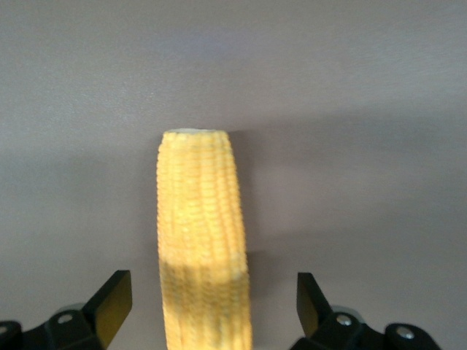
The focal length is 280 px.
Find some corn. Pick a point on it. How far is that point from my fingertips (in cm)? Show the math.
Where the fingertips would meet: pixel (216, 278), depth ≈ 16.4 cm
Corn: pixel (203, 270), depth ≈ 13.4 cm
Forward = object depth - fingertip depth = 13.4 - 16.4 = -3.0 cm
Right of the fingertips ≈ -0.4 cm
Down from the fingertips ≈ -1.5 cm
Total distance = √(forward² + right² + down²) = √((-3.0)² + (-0.4)² + (-1.5)²) = 3.4 cm
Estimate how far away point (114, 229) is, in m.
0.184
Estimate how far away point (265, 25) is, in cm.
15.8
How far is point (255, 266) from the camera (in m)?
0.186
